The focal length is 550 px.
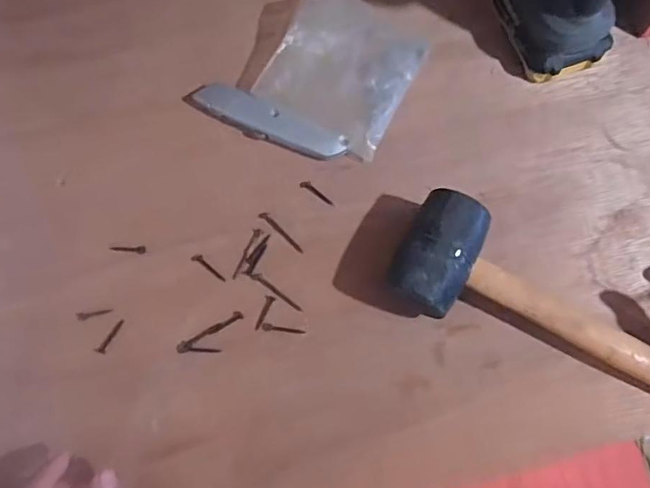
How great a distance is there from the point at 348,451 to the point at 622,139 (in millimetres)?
375

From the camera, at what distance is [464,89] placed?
1.701 feet

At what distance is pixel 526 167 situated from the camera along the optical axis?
1.627ft

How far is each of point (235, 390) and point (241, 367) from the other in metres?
0.019

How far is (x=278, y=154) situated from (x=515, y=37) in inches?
9.75

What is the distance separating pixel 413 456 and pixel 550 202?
252 millimetres

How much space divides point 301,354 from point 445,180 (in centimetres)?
20.2

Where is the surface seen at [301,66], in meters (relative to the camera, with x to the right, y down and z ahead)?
(-0.020, -0.161, 0.508)

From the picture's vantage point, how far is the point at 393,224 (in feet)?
1.587

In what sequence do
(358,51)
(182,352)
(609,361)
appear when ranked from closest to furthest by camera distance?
(609,361) < (182,352) < (358,51)

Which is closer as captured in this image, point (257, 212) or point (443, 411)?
point (443, 411)

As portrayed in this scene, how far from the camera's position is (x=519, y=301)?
430 mm

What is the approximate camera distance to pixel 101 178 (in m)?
0.523

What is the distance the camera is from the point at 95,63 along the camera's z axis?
0.561 metres

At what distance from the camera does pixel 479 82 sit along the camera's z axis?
521 millimetres

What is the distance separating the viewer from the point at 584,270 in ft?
1.521

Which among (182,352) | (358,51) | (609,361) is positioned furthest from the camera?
(358,51)

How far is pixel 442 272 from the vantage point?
414 mm

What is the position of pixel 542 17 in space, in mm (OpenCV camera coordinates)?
(194, -200, 477)

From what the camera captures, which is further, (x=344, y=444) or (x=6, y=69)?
(x=6, y=69)

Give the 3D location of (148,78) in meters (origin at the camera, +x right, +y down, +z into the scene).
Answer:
(-0.167, -0.158, 0.552)

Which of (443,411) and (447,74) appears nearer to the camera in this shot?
(443,411)

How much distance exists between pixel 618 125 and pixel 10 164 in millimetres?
565
